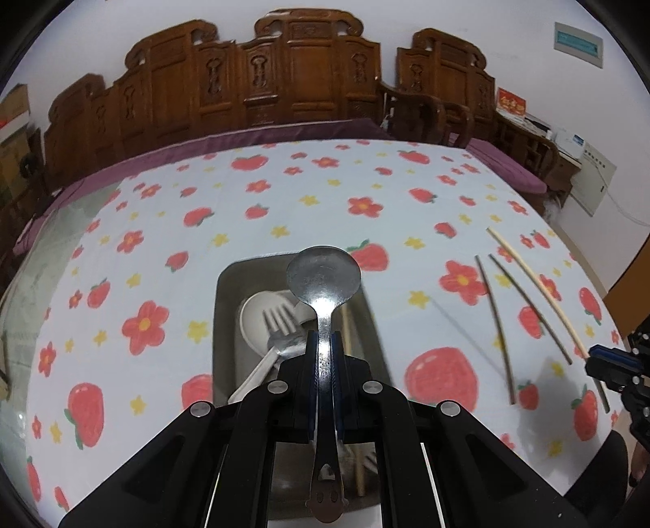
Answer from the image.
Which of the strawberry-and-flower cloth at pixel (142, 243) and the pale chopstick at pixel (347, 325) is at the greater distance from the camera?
the strawberry-and-flower cloth

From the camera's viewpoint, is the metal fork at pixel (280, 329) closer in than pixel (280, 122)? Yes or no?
yes

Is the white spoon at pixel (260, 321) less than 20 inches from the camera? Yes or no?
yes

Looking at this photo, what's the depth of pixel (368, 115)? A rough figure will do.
42 inches

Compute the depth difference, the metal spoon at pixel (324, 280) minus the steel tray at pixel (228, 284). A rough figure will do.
-3 inches

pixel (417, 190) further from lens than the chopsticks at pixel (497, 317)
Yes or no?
yes

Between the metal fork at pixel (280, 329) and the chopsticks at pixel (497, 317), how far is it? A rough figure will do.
10 inches

